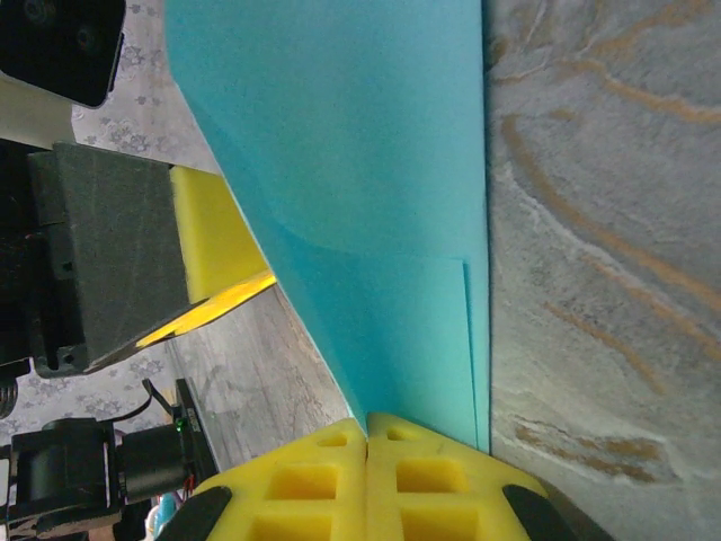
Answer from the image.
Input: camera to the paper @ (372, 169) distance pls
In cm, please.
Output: Approximately 9.5 cm.
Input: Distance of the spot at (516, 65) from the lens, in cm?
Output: 6.6 cm or so.
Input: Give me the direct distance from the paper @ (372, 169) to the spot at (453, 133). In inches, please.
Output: The distance is about 0.9 in.
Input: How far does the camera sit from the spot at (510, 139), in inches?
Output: 2.7 in, roughly.
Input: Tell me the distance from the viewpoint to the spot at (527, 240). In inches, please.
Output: Roughly 2.7 in from the viewpoint.
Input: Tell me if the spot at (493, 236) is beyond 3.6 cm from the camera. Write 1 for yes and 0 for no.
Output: 1
